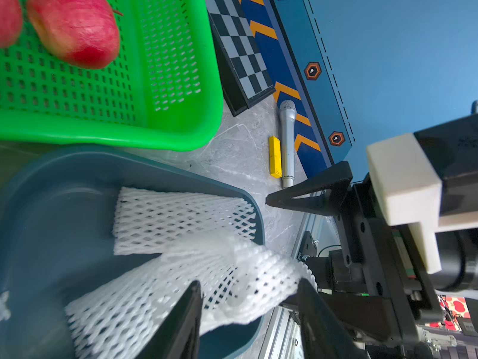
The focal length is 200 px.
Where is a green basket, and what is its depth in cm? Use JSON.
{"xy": [148, 102], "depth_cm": 24.2}
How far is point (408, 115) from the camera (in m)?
0.518
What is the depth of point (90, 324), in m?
0.143
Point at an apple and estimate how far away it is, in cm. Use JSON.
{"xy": [75, 25], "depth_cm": 15.6}
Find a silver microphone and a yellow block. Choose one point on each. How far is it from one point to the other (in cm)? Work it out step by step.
Silver microphone: pixel (288, 112), depth ≈ 52.8 cm
Yellow block: pixel (274, 142), depth ≈ 47.7 cm
Difference across the image ≈ 9.2 cm
Depth difference = 52.8 - 47.7 = 5.1 cm
Total distance = √(difference across the image² + depth difference²) = √(9.2² + 5.1²) = 10.5 cm
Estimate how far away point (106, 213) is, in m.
0.193
